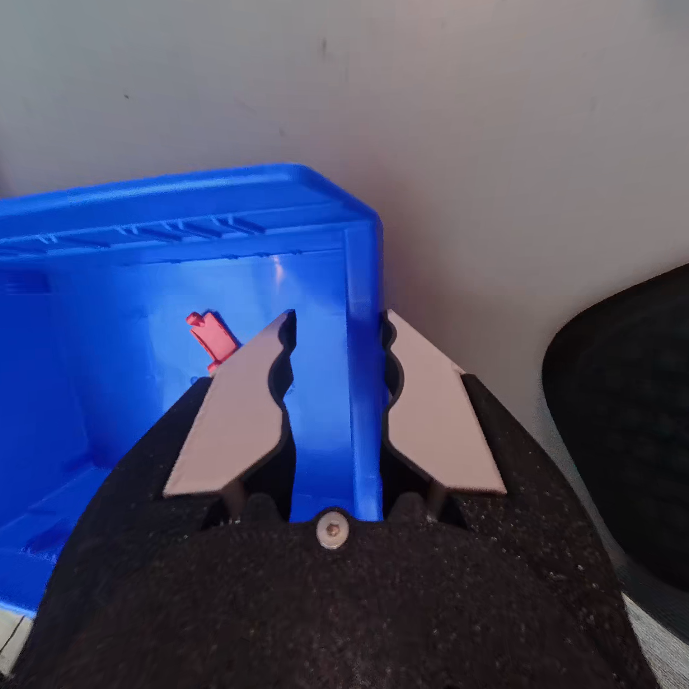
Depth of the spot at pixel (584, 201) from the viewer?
14.8 cm
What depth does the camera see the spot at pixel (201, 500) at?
6.0 cm
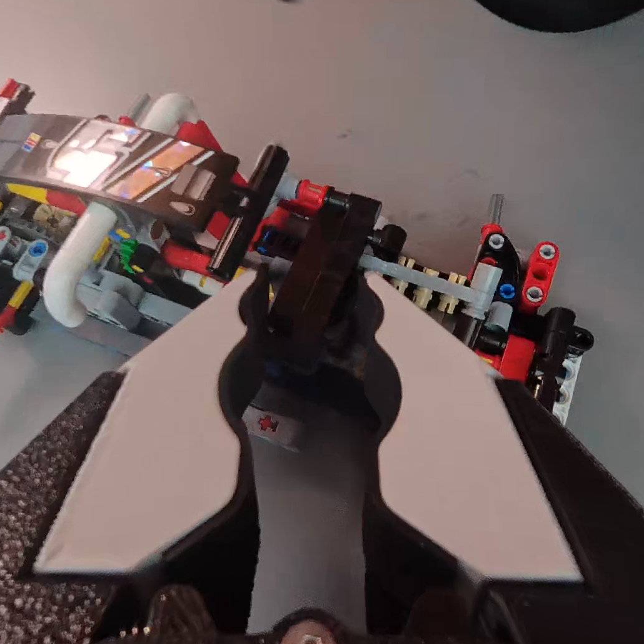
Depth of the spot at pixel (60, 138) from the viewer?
13.9 cm
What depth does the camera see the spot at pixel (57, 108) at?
23.4 cm
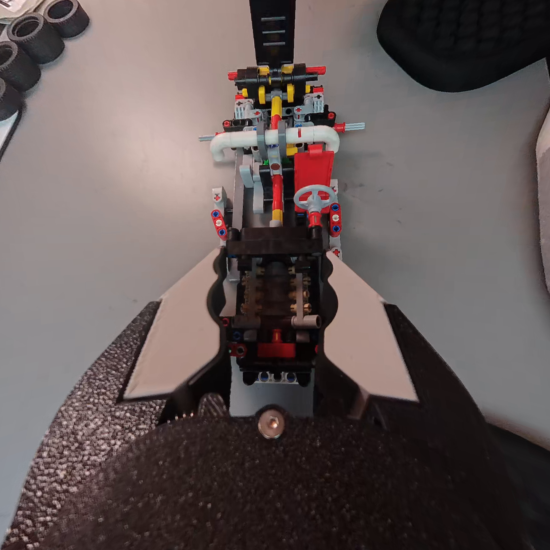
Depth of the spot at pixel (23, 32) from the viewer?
25.3 cm
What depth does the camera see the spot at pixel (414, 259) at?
17.0 cm
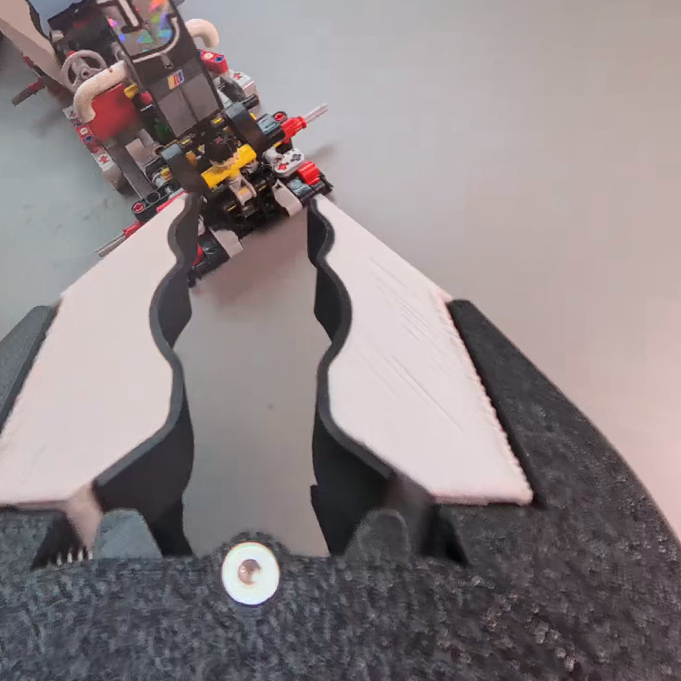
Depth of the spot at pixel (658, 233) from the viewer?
22.4 cm
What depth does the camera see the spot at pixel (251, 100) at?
23.0 cm
